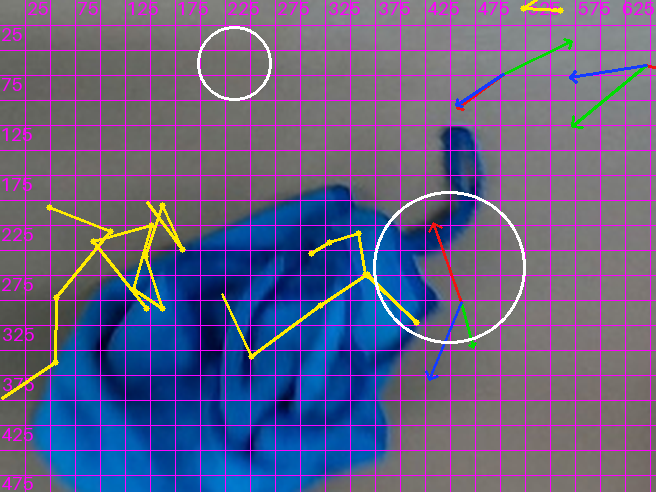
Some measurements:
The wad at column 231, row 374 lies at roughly 291 mm from the camera.
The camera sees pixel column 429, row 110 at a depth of 314 mm.
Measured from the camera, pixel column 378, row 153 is 317 mm away.
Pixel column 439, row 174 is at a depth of 319 mm.
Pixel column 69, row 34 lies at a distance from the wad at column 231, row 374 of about 116 mm.
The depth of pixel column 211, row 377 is 299 mm.
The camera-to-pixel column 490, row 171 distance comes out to 319 mm.
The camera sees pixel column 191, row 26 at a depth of 306 mm.
